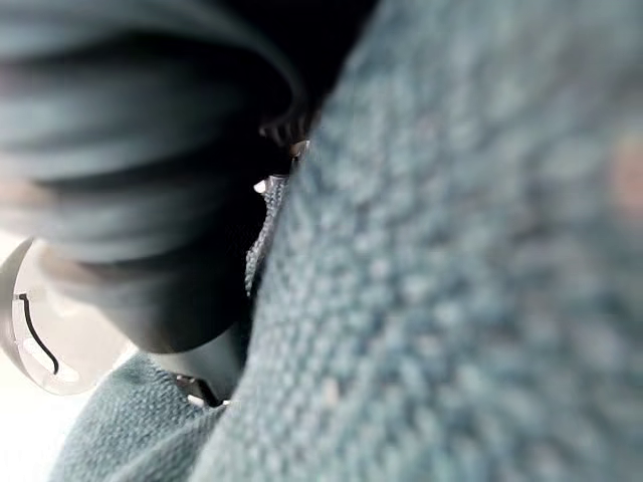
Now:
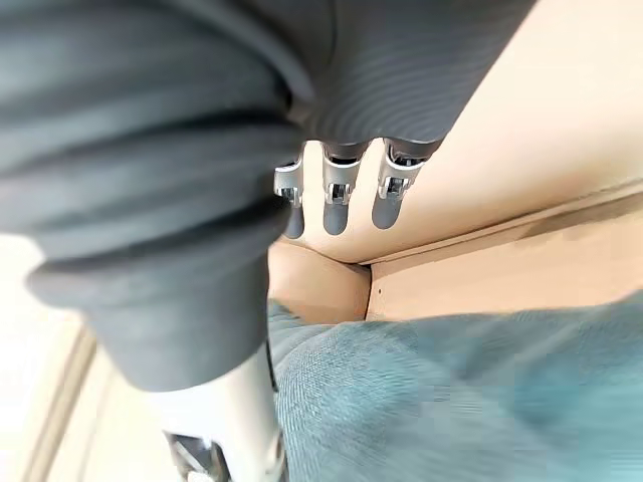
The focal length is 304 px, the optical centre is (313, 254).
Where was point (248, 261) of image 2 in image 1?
on the gripper
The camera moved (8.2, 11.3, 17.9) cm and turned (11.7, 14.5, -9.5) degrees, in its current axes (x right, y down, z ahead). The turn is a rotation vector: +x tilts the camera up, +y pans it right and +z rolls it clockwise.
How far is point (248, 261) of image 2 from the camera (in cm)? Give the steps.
Match in image 1: it moves with the camera, so can't triangulate
Depth by eye ≈ 6.3 cm
